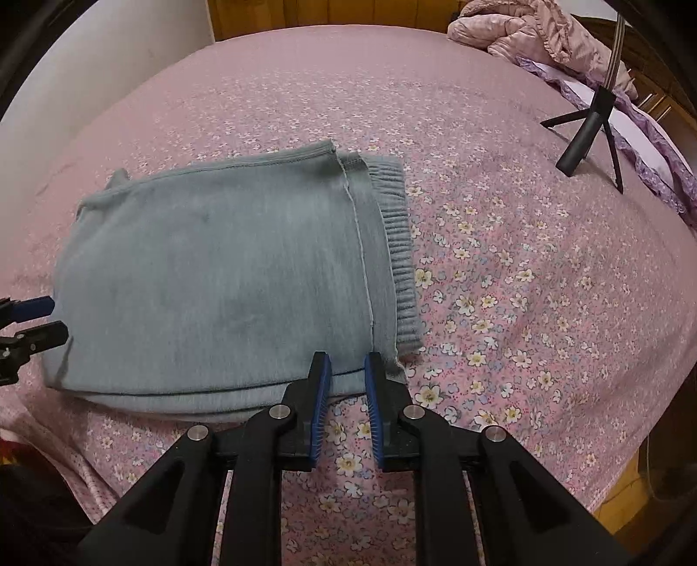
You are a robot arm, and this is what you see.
The actual distance between pixel [253, 342] and pixel [316, 395] is close to 43 millimeters.
Along the camera's viewing axis, pixel [492, 133] is 218 millimeters out.
The camera's distance to pixel [162, 294] comes out to 119 millimeters.
In this image, the depth of pixel [316, 395] is roughly 87 millimeters.
The estimated depth of pixel [253, 342] from the camera is 113 millimeters.
